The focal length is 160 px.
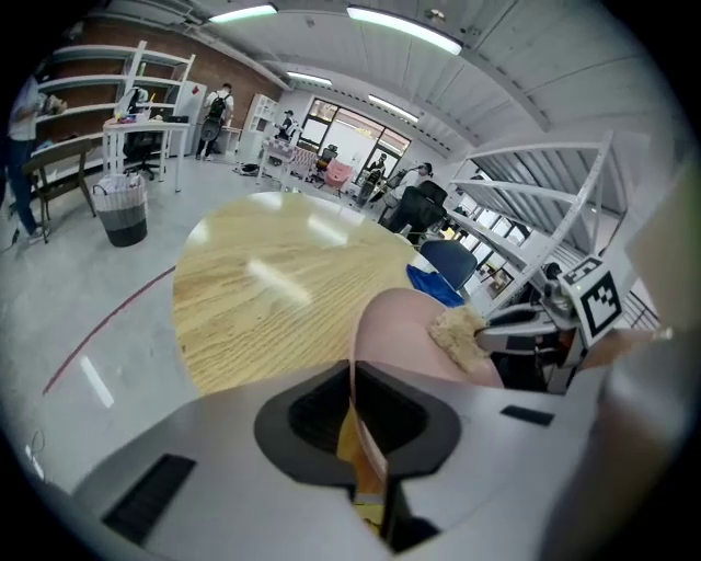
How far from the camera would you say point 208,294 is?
121 mm

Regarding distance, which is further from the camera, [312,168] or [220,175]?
[312,168]

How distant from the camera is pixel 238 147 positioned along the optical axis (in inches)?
143.48

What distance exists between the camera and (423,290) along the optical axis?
12.42 inches

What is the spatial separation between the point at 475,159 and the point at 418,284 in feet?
8.609

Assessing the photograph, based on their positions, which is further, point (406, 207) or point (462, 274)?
point (406, 207)

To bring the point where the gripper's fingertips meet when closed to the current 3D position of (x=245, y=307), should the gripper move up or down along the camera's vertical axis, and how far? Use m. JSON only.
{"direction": "up", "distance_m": 0.028}

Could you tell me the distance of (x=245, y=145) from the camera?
362.2 centimetres

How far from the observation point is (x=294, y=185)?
3.313 meters

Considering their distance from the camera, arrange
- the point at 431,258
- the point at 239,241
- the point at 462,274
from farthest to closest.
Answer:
the point at 431,258 → the point at 462,274 → the point at 239,241

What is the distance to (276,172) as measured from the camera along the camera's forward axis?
11.171 feet

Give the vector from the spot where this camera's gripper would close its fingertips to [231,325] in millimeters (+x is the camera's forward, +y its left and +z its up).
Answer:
(7, 104, 15)

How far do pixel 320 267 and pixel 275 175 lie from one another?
4082 mm

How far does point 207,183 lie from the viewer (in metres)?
1.778

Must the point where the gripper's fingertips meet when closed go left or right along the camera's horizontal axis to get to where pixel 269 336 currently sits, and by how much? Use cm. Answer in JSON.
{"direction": "left", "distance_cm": 7.5}

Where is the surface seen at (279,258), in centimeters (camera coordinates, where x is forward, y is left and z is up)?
(20.1, 8.8, 2.8)

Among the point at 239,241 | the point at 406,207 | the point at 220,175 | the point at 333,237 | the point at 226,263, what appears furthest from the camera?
the point at 220,175

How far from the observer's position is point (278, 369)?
11.3 cm

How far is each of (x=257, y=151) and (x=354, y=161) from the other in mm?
2981

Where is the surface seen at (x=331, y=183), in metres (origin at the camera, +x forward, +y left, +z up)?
(4.184, 0.499, 2.653)

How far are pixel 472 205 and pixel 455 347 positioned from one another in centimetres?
649.9

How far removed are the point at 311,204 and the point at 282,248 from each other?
23.1 centimetres

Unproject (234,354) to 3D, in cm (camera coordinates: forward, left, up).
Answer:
(10.4, 8.6, -5.6)

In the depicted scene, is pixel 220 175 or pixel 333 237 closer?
pixel 333 237

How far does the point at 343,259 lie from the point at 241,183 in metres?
3.061

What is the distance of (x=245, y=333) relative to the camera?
0.119m

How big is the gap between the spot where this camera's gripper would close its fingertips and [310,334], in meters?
0.059
